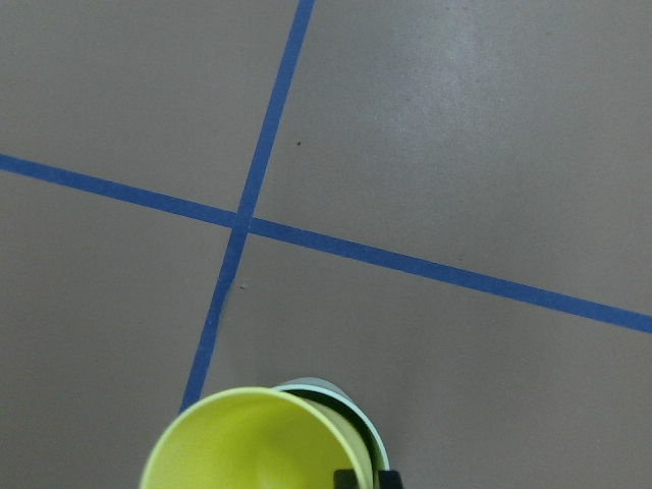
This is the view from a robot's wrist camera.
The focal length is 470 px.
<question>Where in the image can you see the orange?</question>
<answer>Orange not visible.</answer>
